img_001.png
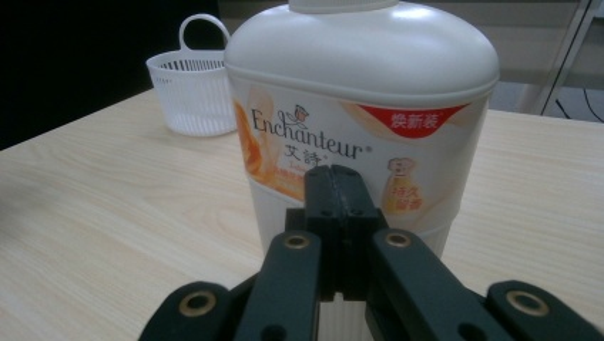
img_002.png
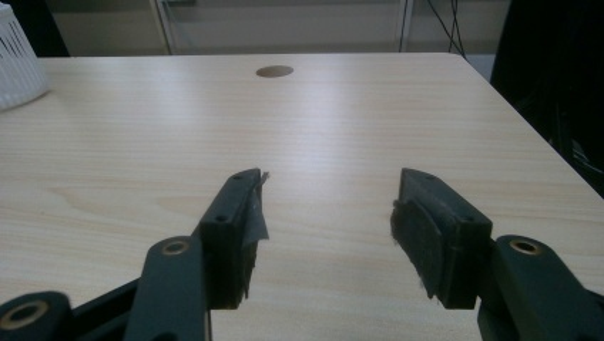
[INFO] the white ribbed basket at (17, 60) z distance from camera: 36.4 centimetres
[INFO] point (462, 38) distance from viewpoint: 142.9 centimetres
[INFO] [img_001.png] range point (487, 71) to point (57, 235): 34.9 centimetres
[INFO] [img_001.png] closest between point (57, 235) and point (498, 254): point (498, 254)
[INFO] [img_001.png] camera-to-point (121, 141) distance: 43.3 centimetres
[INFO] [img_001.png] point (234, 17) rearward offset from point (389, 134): 166.8 centimetres
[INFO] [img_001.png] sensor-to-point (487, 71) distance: 7.9 centimetres
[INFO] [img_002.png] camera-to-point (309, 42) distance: 159.1 centimetres
